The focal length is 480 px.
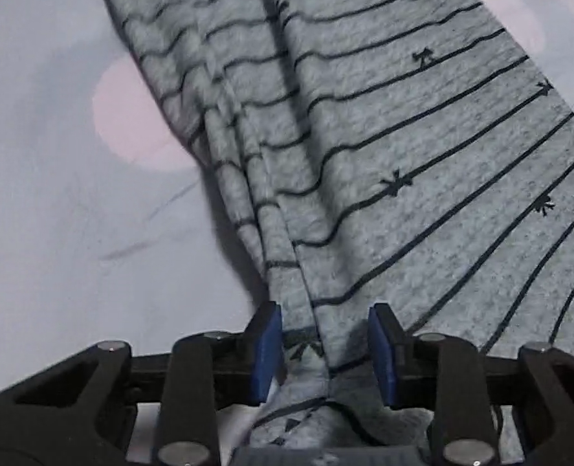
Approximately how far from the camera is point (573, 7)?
39.7cm

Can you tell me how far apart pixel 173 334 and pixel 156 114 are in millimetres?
99

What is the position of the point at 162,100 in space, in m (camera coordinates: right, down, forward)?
(-0.057, -0.059, 0.211)

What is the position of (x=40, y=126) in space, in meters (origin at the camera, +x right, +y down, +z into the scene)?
(-0.112, -0.045, 0.194)

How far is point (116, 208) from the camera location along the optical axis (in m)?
0.19

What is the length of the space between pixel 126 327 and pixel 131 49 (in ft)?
0.45

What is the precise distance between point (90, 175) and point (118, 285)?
49 millimetres

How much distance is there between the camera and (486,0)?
13.27 inches

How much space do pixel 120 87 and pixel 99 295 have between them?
0.325 feet

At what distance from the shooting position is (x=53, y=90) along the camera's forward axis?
202 millimetres

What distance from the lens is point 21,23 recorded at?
0.21 meters

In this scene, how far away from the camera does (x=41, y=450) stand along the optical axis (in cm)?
5.5

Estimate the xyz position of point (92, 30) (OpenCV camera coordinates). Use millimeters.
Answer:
(-102, -102, 220)

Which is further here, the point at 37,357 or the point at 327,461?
the point at 37,357

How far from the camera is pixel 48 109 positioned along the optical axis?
7.80 inches

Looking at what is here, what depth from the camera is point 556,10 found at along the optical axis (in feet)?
1.24

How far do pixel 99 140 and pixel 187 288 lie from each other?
3.01 inches

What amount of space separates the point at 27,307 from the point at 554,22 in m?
0.46

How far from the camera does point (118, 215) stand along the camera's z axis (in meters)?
0.19
